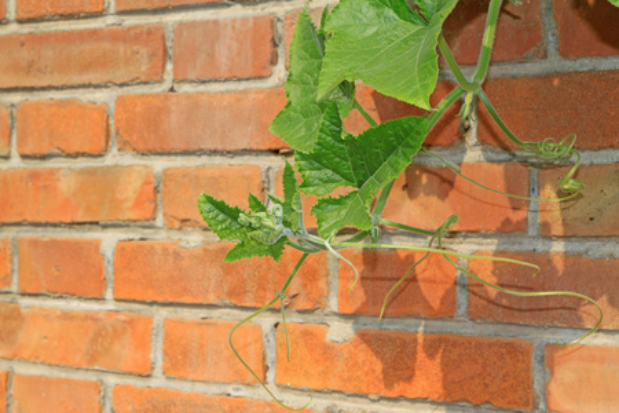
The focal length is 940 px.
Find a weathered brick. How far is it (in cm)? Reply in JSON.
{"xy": [213, 274], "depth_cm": 108.1}
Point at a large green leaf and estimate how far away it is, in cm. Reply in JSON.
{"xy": [356, 167], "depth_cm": 80.9}
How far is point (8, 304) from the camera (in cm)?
116.8
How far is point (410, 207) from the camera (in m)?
1.013
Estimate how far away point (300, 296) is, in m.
1.050
